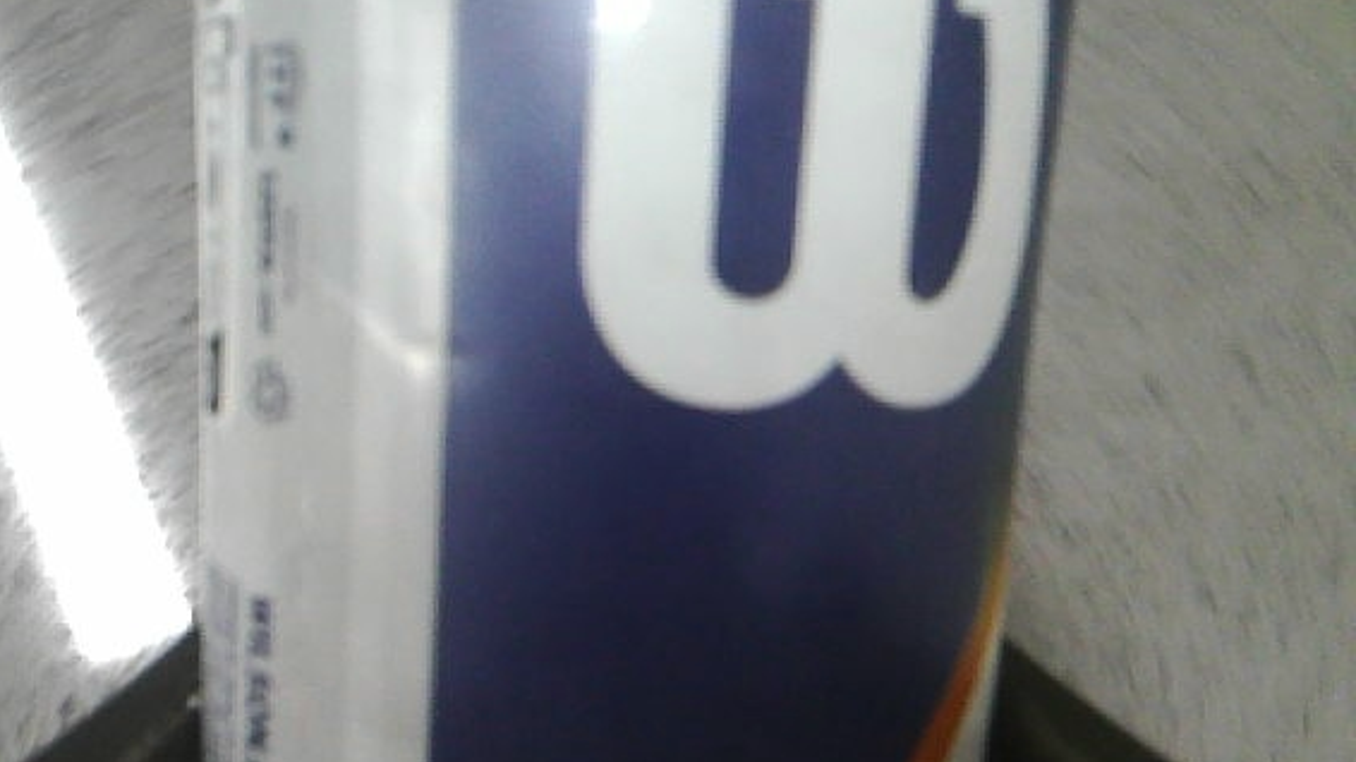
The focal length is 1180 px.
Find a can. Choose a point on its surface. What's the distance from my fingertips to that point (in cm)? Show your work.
Where the fingertips would meet: pixel (611, 689), depth ≈ 11.7 cm
Can: pixel (638, 420), depth ≈ 6.6 cm
Forward = object depth - fingertip depth = 6.6 - 11.7 = -5.1 cm
Right of the fingertips ≈ 0.0 cm
Down from the fingertips ≈ -2.9 cm
Total distance = √(forward² + right² + down²) = √((-5.1)² + 0.0² + (-2.9)²) = 5.9 cm
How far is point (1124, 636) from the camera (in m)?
0.259
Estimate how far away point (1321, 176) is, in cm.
27.5
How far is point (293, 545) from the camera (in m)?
0.070
